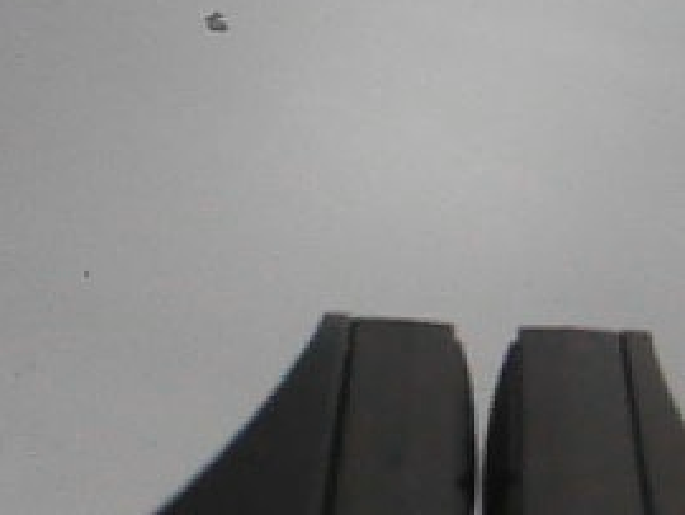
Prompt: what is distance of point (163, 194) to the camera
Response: About 132.6 centimetres

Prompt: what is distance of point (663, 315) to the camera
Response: About 127.4 centimetres

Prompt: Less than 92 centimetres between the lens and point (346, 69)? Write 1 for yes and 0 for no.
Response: 0

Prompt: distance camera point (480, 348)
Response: About 122.9 centimetres

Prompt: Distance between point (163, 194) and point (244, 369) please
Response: About 23.0 centimetres

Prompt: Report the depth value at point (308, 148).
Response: About 138.2 centimetres

